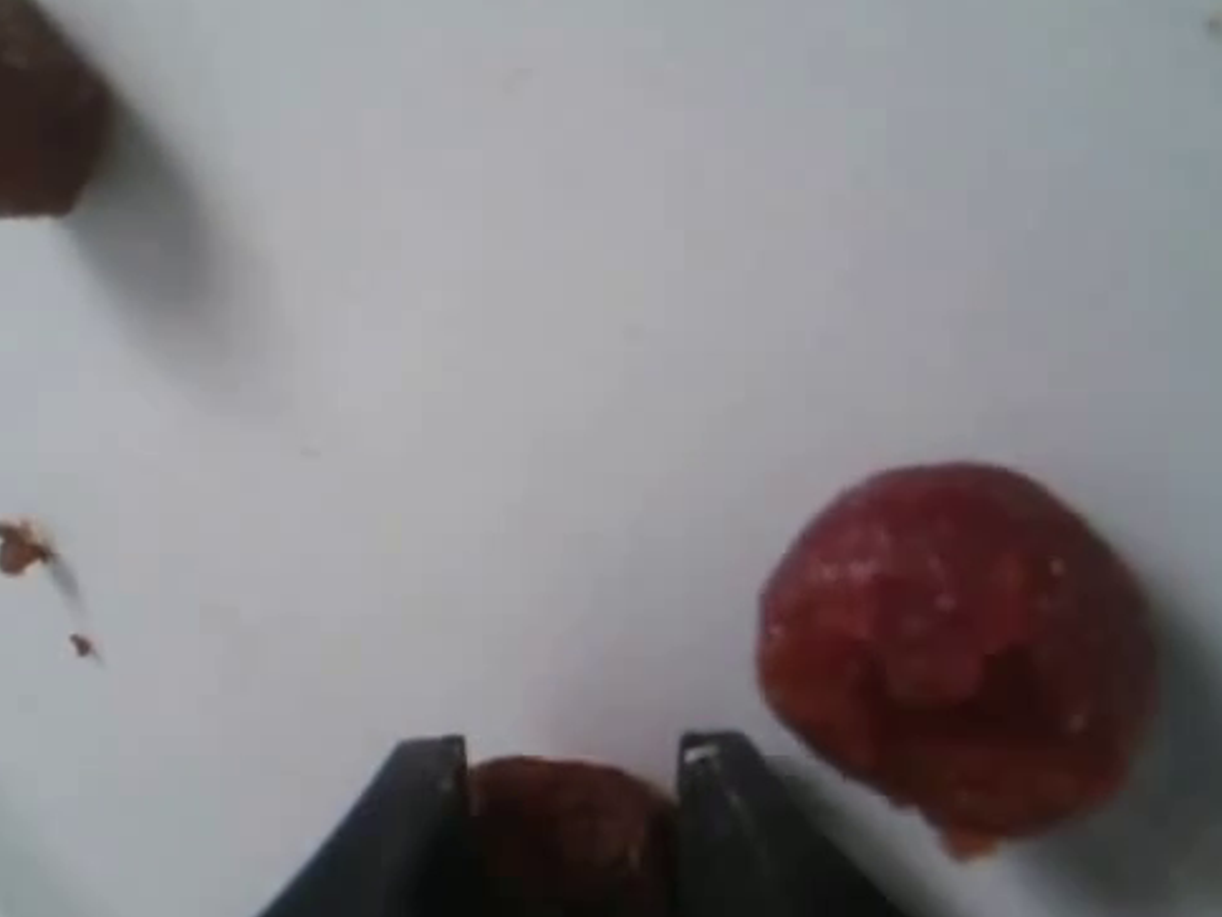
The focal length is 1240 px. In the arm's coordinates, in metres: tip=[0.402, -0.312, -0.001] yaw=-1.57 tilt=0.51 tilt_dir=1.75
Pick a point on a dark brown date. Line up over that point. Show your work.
Dark brown date: pixel (569, 910)
Spot straight below the gripper: (576, 827)
Error right in the picture ≈ 0.006 m
Error up in the picture ≈ 0.003 m
Picture right, in the arm's axes = (cos(yaw), sin(yaw)) = (cos(-1.57), sin(-1.57)) = (0.001, -1.000)
Picture up, in the arm's axes = (-sin(yaw), cos(yaw)) = (1.000, 0.001)
Move = error right × picture right + error up × picture up = 0.006 × (0.001, -1.000) + 0.003 × (1.000, 0.001) = (0.003, -0.006) m
Goal = tip + move = (0.402, -0.312) + (0.003, -0.006) = (0.405, -0.318) m
Distance to move = √(0.003² + (-0.006)²) = 0.007 m
Already lined up (within 0.02 m)? 0.007 < 0.02, so yes
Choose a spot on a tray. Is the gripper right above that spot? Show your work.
Tray: pixel (589, 251)
Spot straight below the gripper: (576, 827)
Error right in the picture ≈ -0.007 m
Error up in the picture ≈ 0.052 m
Picture right, in the arm's axes = (cos(yaw), sin(yaw)) = (cos(-1.57), sin(-1.57)) = (0.001, -1.000)
Picture up, in the arm's axes = (-sin(yaw), cos(yaw)) = (1.000, 0.001)
Move = error right × picture right + error up × picture up = -0.007 × (0.001, -1.000) + 0.052 × (1.000, 0.001) = (0.052, 0.007) m
Goal = tip + move = (0.402, -0.312) + (0.052, 0.007) = (0.454, -0.305) m
Distance to move = √(0.052² + 0.007²) = 0.052 m
Lined up (within 0.02 m)? 0.052 ≥ 0.02, so no
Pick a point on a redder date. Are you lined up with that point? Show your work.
Redder date: pixel (955, 642)
Spot straight below the gripper: (576, 827)
Error right in the picture ≈ 0.033 m
Error up in the picture ≈ 0.035 m
Picture right, in the arm's axes = (cos(yaw), sin(yaw)) = (cos(-1.57), sin(-1.57)) = (0.001, -1.000)
Picture up, in the arm's axes = (-sin(yaw), cos(yaw)) = (1.000, 0.001)
Move = error right × picture right + error up × picture up = 0.033 × (0.001, -1.000) + 0.035 × (1.000, 0.001) = (0.035, -0.033) m
Goal = tip + move = (0.402, -0.312) + (0.035, -0.033) = (0.437, -0.345) m
Distance to move = √(0.035² + (-0.033)²) = 0.048 m
Lined up (within 0.02 m)? 0.048 ≥ 0.02, so no
